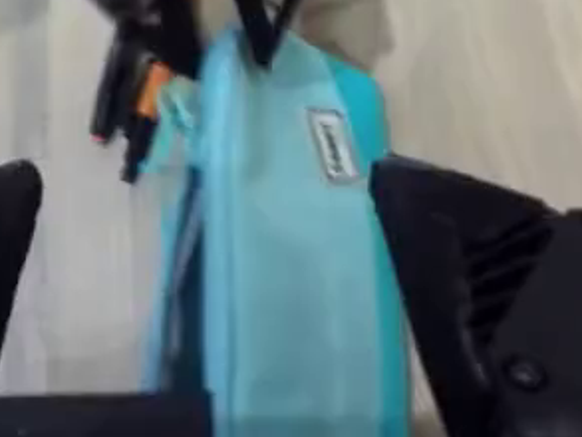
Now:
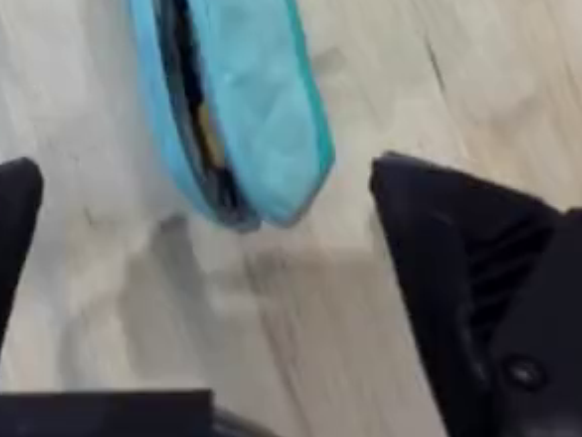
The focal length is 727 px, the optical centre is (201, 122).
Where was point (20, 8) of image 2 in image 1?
[72, 247]
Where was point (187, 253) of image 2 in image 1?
out of view
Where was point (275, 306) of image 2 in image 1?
out of view
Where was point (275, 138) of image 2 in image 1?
out of view
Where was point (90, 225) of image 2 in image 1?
out of view
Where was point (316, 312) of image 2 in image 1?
out of view
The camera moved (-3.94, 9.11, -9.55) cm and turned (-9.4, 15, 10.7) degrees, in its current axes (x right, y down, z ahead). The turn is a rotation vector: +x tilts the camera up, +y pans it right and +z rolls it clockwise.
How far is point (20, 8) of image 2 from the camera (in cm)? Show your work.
Match in image 1: (72, 247)
Lens distortion: small
Corrected for the turn = (72, 247) rotated by (9.4, -15, -10.7) degrees = (-117, 173)
Shift in y = 173 - 8 = 165 px
Pixels from centre = 173 - 122 = 51 px
Depth = (focal length * move down - pixels from centre * move ahead) / shift = (727 * 9.11 - 51 * (-9.55)) / 165 = (6622.97 - (-487.05)) / 165 = 7110.02 / 165 = 43.1 cm
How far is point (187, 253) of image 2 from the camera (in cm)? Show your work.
Match in image 1: out of view, so can't triangulate
Depth: about 40.4 cm
